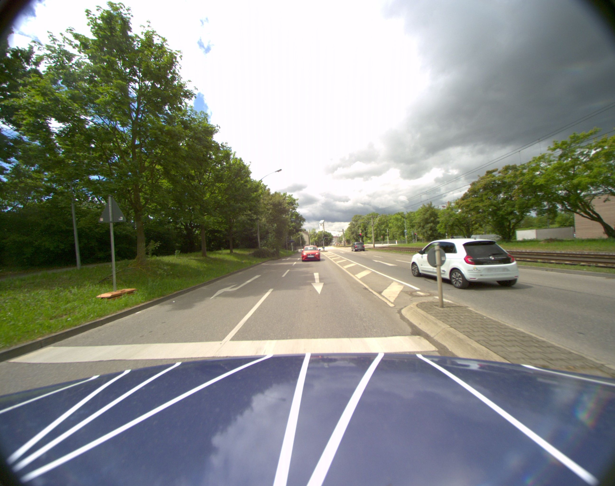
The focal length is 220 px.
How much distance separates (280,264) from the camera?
19.4m

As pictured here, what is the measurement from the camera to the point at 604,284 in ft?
21.9

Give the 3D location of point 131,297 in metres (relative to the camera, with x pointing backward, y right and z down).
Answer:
(-6.48, -5.33, 1.56)

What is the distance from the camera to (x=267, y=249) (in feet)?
81.6

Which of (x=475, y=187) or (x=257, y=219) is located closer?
(x=257, y=219)

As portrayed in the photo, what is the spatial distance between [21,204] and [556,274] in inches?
1233

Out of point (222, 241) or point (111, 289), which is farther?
point (222, 241)

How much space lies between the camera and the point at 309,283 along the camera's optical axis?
9252 mm

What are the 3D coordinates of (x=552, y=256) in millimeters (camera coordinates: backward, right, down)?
(-14073, 15905, 732)

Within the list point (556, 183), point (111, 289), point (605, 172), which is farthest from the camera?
point (556, 183)

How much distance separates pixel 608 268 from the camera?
978 cm

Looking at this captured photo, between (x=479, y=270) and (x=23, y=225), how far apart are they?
2101cm

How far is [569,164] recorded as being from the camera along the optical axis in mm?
15917

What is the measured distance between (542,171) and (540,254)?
30.8ft

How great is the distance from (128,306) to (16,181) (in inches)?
588

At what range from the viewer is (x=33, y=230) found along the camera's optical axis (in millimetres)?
11756

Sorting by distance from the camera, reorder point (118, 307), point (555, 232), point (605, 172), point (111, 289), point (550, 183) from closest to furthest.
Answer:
point (118, 307), point (111, 289), point (605, 172), point (550, 183), point (555, 232)

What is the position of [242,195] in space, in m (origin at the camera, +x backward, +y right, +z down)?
(-15.48, -4.77, -3.58)

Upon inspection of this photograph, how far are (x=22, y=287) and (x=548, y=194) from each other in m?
32.9

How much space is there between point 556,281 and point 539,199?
58.9 ft

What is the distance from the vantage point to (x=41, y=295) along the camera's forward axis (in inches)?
249

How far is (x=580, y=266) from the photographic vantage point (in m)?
9.74

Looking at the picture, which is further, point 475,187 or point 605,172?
point 475,187
